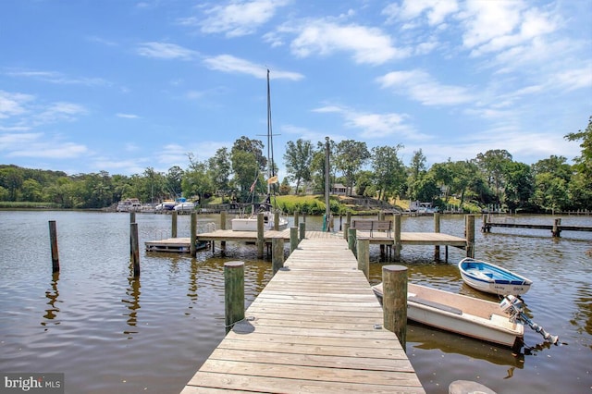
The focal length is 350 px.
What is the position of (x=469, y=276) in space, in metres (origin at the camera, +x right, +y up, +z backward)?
(6.17, -2.81, -12.45)

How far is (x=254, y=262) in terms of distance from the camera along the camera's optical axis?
59.8 feet

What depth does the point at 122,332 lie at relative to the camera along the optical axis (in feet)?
28.3

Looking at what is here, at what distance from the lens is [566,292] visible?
12.2 m

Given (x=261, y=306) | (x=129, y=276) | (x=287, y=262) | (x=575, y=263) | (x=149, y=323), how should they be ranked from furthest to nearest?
(x=575, y=263) > (x=129, y=276) > (x=287, y=262) > (x=149, y=323) > (x=261, y=306)

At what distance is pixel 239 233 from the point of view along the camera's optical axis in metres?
21.2

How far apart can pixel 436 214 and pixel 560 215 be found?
2613 inches

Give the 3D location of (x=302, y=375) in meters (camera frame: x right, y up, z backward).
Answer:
(0.08, -2.04, -4.01)

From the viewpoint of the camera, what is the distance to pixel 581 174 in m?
32.6

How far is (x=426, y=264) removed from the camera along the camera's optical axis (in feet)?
58.8

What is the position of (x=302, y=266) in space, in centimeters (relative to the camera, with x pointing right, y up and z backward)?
(18, -212, -1061)

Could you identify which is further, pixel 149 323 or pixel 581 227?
pixel 581 227

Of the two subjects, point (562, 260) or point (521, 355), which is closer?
point (521, 355)

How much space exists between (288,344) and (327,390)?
4.19 ft

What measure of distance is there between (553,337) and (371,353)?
5575 millimetres

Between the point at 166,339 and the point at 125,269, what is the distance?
9.82 metres

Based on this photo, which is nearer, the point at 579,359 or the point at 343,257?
the point at 579,359

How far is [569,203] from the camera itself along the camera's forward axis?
73.2 metres

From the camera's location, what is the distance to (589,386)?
6223 millimetres

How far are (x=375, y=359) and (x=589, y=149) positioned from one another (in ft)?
117

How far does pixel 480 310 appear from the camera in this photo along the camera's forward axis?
27.7 ft

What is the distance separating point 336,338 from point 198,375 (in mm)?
2044

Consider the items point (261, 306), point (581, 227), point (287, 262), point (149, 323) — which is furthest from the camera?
point (581, 227)
